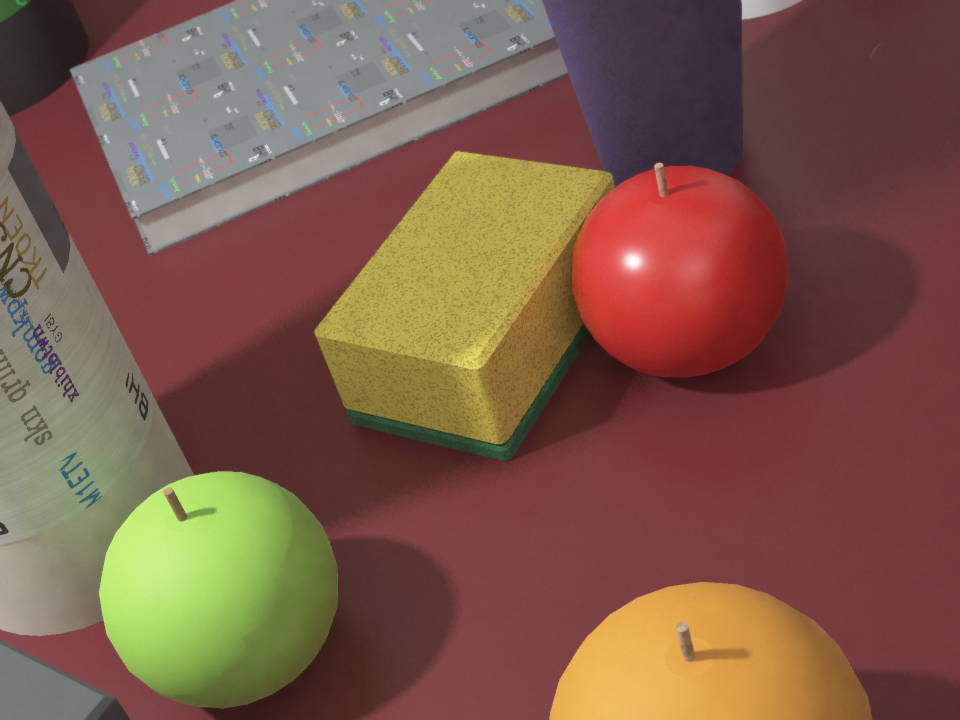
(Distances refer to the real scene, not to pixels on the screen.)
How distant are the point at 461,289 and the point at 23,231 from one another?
0.129 meters

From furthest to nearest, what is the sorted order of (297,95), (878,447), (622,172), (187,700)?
(297,95), (622,172), (878,447), (187,700)

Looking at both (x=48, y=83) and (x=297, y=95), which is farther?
(x=48, y=83)

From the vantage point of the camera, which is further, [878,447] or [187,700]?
[878,447]

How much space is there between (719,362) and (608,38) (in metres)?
0.110

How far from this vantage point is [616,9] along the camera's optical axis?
1.564ft

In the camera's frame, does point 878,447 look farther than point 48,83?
No

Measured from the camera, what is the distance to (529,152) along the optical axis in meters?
0.573

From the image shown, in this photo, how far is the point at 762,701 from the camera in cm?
31.3

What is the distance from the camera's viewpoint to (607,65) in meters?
0.496

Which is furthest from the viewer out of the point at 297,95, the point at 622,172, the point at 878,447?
the point at 297,95

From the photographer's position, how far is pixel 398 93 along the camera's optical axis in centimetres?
58.8

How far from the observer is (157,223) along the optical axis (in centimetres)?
57.6

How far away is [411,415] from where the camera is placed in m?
0.469

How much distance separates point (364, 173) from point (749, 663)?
0.314 meters

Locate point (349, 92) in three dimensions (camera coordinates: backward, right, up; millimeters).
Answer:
(-596, -49, 101)

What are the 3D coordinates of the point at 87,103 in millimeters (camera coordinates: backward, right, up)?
(-636, -158, 103)

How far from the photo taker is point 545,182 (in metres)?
0.489

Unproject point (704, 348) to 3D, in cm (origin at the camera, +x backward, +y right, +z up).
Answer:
(-44.1, 6.2, 0.3)

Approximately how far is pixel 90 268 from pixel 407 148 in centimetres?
12.5

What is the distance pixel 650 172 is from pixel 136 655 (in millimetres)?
196

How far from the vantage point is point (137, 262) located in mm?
579
